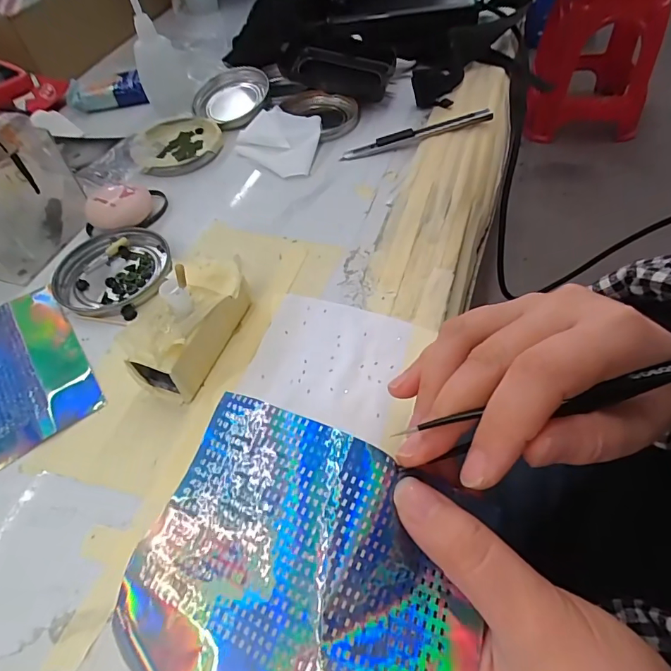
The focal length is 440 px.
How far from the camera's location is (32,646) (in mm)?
185

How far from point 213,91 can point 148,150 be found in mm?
109

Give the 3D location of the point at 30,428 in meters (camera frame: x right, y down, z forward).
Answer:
(-0.170, 0.052, 0.247)

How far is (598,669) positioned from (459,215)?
10.52 inches

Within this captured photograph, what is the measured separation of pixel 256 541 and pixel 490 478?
8.2 centimetres

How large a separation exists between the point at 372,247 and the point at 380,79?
0.686ft

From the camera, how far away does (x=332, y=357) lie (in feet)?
0.845

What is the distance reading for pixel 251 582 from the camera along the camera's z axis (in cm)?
14.8

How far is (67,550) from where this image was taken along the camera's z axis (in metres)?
0.207

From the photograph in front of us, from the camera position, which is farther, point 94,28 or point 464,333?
point 94,28

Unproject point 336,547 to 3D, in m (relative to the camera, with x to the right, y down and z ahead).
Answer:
(0.000, 0.070, 0.146)

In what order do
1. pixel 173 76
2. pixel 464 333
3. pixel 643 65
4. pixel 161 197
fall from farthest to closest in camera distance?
1. pixel 643 65
2. pixel 173 76
3. pixel 161 197
4. pixel 464 333

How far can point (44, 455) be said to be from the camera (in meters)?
0.236

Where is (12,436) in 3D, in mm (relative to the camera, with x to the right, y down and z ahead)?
(-178, 56, 244)

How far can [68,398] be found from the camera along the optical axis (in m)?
0.257

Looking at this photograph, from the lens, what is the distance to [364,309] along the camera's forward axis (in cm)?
27.5

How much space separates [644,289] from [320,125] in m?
0.297

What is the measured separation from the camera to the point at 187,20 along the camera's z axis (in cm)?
66.0

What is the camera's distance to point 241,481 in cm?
16.5

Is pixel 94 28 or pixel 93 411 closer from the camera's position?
pixel 93 411

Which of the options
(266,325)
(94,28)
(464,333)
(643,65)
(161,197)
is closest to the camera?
(464,333)

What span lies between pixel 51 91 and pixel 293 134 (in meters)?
0.300

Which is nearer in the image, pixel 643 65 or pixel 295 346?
pixel 295 346
